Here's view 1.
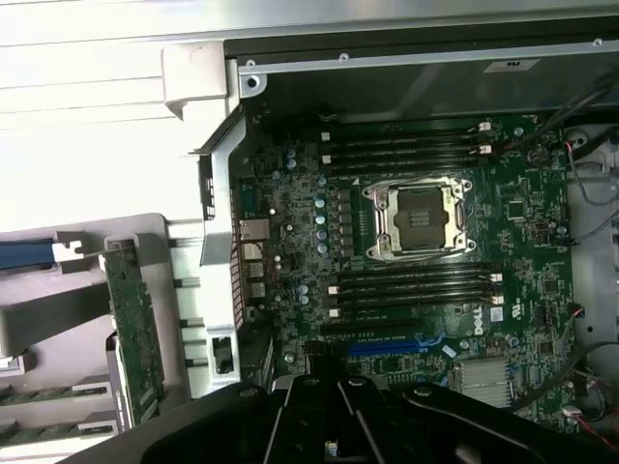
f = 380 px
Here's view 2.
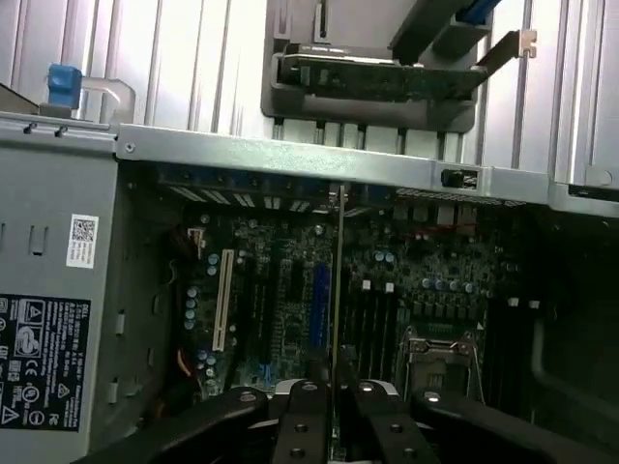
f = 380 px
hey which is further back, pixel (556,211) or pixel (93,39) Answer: pixel (93,39)
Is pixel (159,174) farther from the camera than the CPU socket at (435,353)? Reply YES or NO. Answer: NO.
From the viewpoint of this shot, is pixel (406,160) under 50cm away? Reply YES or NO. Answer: YES.
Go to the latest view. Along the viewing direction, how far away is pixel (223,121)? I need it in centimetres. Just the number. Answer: 35.5
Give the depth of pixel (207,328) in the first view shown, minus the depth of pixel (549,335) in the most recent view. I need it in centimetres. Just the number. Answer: -14.3
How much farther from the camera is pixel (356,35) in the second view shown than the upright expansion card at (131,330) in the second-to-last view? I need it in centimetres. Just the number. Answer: 5.3
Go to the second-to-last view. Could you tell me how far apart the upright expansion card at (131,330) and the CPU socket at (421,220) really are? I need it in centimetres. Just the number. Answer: 26.8
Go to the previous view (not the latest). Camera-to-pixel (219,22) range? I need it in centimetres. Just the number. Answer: 36.6
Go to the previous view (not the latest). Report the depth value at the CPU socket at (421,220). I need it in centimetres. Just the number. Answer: 35.4
